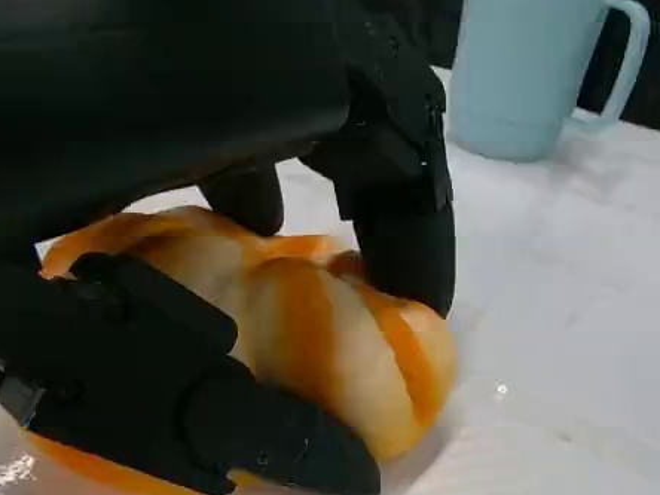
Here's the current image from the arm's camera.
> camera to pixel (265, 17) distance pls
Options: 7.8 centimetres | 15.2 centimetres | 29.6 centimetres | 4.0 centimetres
7.8 centimetres
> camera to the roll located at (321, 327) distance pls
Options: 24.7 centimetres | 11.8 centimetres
11.8 centimetres
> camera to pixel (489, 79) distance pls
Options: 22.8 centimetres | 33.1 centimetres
33.1 centimetres
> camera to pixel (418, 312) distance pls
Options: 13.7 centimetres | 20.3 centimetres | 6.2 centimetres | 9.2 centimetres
13.7 centimetres
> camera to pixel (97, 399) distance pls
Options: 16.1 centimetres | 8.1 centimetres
8.1 centimetres
